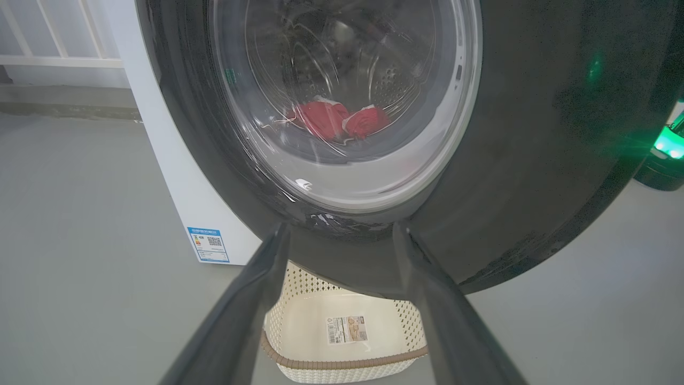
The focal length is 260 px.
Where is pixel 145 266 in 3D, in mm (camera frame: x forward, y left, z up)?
(600, 466, -185)

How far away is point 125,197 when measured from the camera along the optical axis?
0.77 m

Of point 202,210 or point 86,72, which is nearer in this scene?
point 202,210

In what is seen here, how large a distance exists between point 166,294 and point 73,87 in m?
1.20

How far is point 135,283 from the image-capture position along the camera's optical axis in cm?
56.3

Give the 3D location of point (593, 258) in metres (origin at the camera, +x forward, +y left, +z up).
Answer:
(0.694, -0.708, -0.196)

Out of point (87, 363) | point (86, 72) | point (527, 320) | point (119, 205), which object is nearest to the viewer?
point (87, 363)

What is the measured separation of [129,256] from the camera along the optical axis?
61.5 centimetres

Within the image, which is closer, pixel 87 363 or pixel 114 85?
pixel 87 363

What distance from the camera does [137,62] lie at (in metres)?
0.33

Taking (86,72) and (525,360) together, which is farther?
(86,72)

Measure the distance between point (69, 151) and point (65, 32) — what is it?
46.0 cm

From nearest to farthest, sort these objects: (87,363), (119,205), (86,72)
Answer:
(87,363), (119,205), (86,72)

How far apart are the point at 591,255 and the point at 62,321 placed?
128.9 centimetres

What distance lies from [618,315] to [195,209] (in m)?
0.96

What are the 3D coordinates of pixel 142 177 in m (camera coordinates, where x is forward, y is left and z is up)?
(0.850, 0.668, 0.036)

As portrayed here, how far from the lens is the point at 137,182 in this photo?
2.727 feet

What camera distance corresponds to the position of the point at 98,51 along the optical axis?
947mm

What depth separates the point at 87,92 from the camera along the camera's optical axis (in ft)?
3.54

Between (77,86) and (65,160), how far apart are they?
44.2 cm

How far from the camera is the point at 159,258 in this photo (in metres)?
0.62

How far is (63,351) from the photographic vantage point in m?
0.44

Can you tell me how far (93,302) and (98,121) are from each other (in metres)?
0.95
